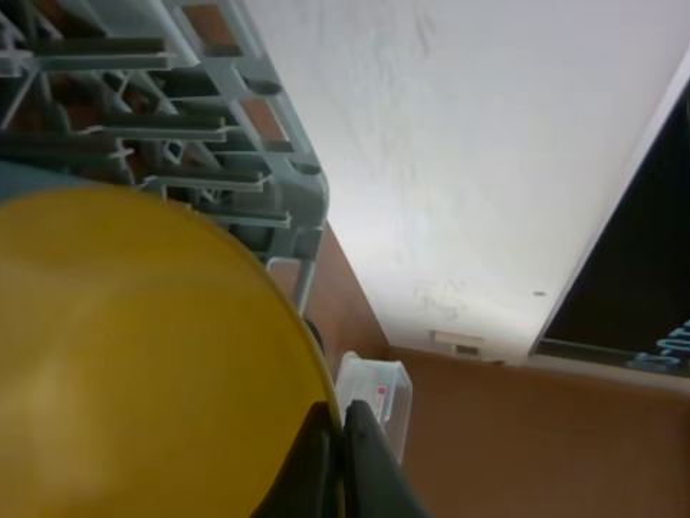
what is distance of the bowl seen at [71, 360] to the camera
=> 0.128 meters
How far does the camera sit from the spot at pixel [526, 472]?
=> 1.167 meters
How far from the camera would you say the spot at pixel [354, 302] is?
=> 0.924 meters
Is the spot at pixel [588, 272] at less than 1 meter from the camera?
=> Yes
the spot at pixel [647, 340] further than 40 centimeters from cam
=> Yes
